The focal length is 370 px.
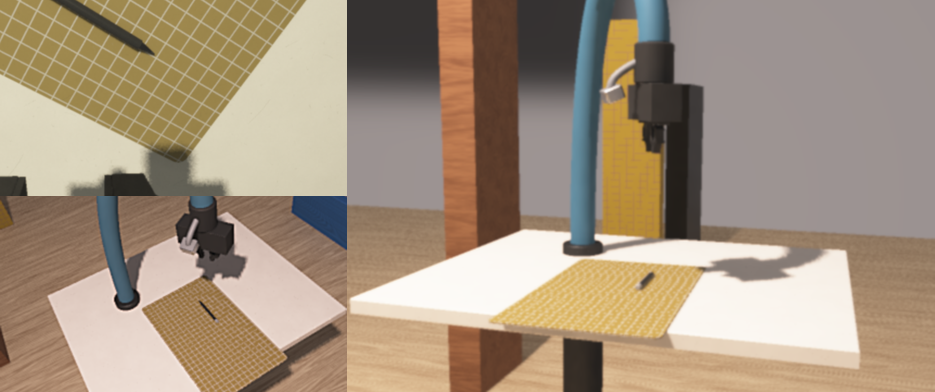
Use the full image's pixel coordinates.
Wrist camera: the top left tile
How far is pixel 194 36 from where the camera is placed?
33.9 cm

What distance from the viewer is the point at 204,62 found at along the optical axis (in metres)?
0.35

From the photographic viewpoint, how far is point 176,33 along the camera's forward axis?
0.33 m

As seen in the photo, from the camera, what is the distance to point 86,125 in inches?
13.94

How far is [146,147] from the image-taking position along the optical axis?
37.4cm

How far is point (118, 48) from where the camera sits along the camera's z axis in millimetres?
329

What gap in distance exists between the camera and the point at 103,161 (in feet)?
1.23

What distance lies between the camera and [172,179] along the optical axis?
1.307ft
